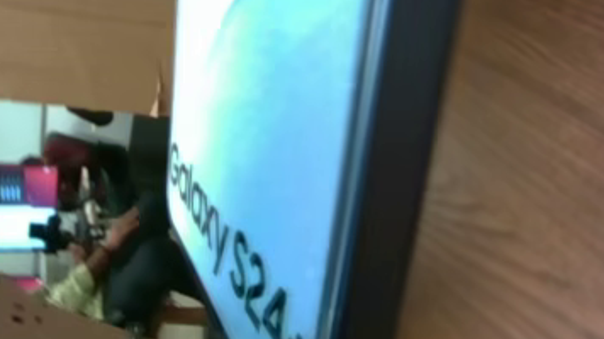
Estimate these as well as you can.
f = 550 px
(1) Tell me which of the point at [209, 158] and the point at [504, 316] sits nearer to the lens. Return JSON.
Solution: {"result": "point at [209, 158]"}
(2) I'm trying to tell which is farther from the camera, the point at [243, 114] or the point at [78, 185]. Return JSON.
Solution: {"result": "point at [78, 185]"}
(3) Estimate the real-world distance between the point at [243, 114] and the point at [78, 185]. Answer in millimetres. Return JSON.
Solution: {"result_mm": 3627}
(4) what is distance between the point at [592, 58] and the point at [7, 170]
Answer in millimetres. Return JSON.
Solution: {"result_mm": 3536}
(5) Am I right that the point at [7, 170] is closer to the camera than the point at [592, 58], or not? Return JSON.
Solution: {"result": false}
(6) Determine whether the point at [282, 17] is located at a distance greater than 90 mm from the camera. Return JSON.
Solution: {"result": false}
